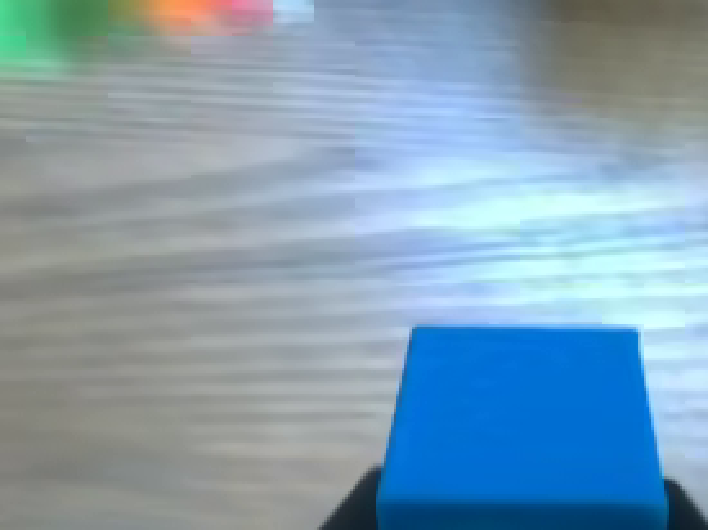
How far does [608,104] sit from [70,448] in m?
0.19

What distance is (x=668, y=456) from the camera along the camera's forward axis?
0.712 feet

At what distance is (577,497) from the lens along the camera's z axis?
0.07 metres

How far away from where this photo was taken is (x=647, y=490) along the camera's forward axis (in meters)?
0.07

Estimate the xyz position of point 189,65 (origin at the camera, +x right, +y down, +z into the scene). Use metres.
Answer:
(-0.038, -0.048, 0.211)

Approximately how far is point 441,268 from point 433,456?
134 millimetres

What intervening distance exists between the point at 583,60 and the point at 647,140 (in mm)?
24

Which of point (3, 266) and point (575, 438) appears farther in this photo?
point (3, 266)

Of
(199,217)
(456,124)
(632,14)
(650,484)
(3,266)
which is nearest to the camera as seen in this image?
(650,484)

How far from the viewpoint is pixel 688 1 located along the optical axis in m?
0.17

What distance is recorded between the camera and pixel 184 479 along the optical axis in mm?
270

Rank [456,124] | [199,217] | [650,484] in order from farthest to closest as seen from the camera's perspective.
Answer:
1. [199,217]
2. [456,124]
3. [650,484]

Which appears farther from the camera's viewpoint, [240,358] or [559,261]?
[240,358]

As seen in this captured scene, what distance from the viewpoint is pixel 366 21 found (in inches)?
7.61

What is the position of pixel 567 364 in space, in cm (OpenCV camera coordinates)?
(2.3, 1.1, 8.8)

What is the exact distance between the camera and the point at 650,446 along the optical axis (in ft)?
0.25

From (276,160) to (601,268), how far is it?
0.08 metres

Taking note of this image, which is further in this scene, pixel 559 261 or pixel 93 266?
pixel 93 266

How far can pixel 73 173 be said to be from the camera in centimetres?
23.3

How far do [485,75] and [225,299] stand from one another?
0.10 m

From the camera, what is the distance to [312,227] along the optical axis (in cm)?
22.0

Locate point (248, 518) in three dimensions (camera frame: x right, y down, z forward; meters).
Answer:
(-0.031, 0.078, 0.270)

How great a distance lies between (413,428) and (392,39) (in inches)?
5.02
